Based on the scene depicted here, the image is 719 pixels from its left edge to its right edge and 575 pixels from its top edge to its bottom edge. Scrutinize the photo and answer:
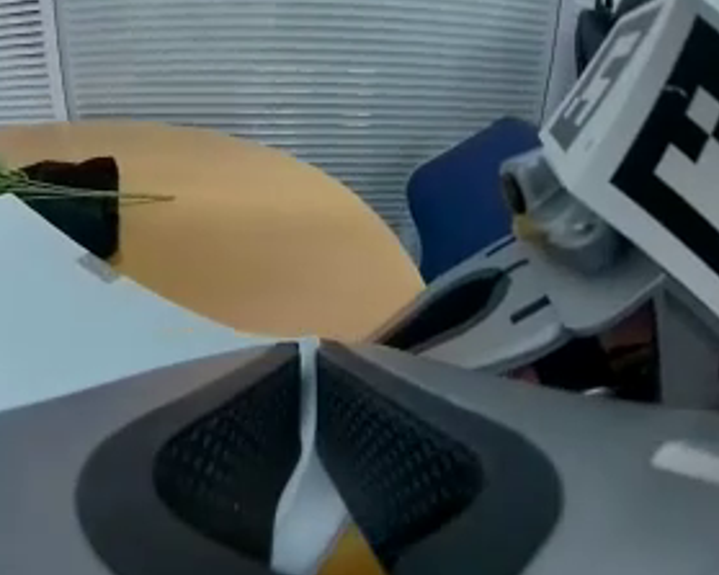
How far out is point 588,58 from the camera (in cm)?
52.0

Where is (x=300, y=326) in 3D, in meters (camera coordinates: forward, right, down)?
(0.303, -0.044, 0.030)

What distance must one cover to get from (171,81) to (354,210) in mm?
515

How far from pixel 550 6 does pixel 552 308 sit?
90.5cm

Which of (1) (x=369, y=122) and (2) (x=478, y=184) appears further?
(1) (x=369, y=122)

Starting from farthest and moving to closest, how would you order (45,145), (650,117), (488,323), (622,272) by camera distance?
(45,145) → (488,323) → (622,272) → (650,117)

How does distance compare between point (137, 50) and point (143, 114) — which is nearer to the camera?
point (137, 50)

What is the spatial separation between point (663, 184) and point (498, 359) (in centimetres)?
6.4

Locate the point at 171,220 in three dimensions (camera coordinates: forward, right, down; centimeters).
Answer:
(38.6, -20.2, -6.4)

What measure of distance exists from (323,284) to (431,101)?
1.999 feet

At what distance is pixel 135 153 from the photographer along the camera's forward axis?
20.51 inches

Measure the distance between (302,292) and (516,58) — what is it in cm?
76.1

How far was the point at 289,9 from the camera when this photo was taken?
592 millimetres

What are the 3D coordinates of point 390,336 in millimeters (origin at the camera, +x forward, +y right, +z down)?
(181, 14, 22)

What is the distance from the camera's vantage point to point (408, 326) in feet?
0.600

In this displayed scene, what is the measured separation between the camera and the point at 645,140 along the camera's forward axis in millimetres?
76

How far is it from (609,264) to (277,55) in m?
0.736

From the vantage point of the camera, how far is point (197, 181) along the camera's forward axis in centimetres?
46.7

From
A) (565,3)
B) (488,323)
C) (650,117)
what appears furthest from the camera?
(565,3)

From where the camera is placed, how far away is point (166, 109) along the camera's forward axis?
673 millimetres

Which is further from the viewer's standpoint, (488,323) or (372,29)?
(372,29)

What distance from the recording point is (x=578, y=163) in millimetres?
88

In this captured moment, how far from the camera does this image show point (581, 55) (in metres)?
0.530
